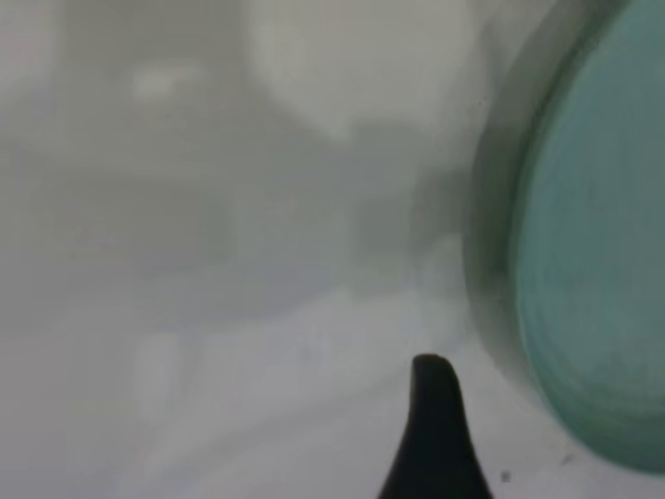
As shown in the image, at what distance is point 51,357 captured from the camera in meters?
0.195

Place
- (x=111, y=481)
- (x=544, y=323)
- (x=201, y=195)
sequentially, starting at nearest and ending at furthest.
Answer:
(x=201, y=195), (x=111, y=481), (x=544, y=323)

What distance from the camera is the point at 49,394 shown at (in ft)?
0.651

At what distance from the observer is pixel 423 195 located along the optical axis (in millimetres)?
212

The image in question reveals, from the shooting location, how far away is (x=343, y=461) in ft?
0.786

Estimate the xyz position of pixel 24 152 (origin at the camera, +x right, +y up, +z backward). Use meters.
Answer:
(-0.086, 0.029, -0.175)

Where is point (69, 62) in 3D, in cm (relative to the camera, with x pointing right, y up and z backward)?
(-7.2, 5.2, -17.1)

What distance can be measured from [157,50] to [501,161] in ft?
0.370

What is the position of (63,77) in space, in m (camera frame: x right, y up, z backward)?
(-0.074, 0.048, -0.172)

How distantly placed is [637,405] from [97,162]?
8.79 inches

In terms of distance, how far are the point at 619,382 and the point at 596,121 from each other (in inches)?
4.28

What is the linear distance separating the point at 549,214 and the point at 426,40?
0.074 metres

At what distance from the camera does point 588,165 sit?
0.221 metres

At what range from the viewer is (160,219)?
0.190 metres

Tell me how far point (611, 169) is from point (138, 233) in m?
0.160

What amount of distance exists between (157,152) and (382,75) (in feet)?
0.234

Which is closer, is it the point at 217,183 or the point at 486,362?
the point at 217,183

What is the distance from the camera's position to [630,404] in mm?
260

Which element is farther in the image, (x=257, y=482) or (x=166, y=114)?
(x=257, y=482)

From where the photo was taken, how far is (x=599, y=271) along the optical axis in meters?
0.238

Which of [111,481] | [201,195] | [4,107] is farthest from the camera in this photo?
[111,481]

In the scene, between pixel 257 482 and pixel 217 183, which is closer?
pixel 217 183

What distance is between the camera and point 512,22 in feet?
0.657
